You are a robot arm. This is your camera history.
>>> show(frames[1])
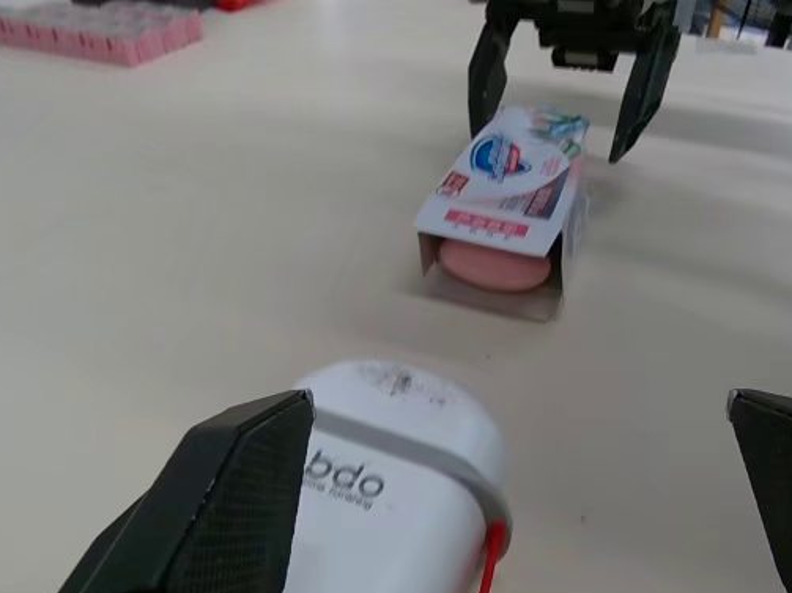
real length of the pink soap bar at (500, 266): 43 mm
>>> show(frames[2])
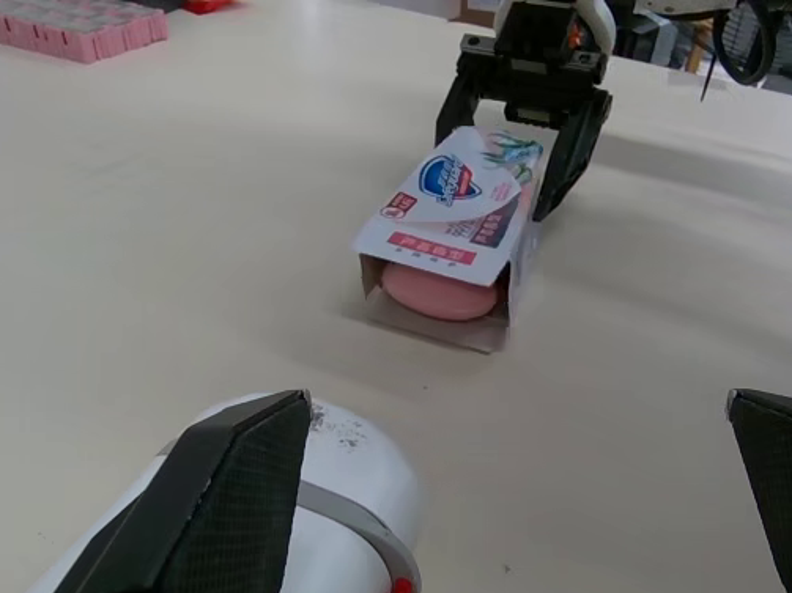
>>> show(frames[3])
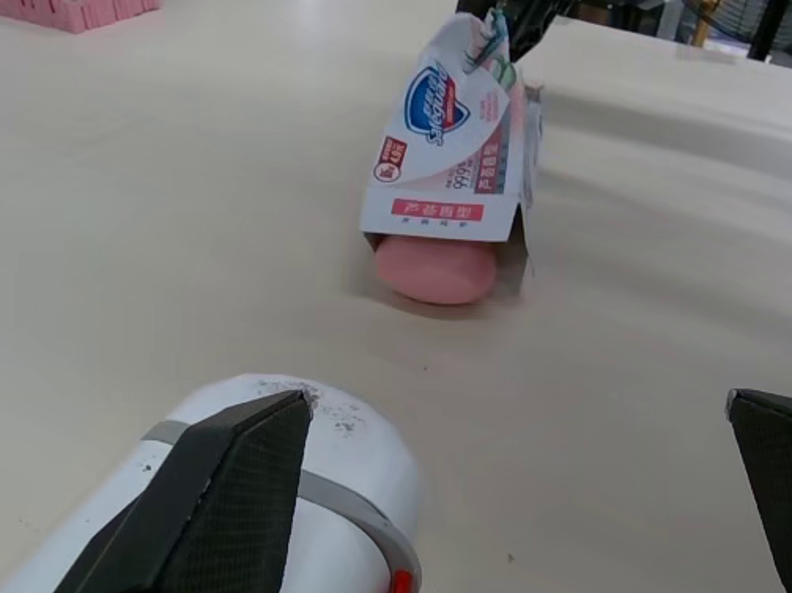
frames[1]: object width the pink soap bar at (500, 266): 16 mm
